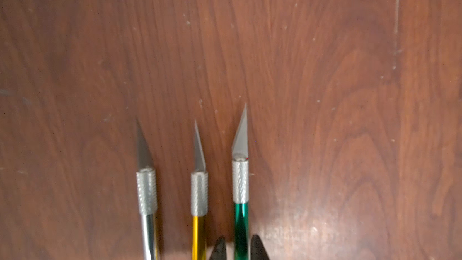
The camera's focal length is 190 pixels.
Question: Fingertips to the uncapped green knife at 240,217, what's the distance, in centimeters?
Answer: 1 cm

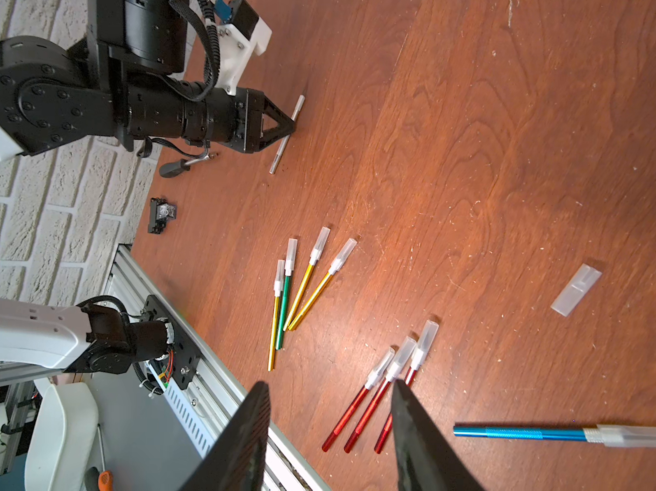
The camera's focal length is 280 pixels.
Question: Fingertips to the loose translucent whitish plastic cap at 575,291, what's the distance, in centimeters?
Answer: 23 cm

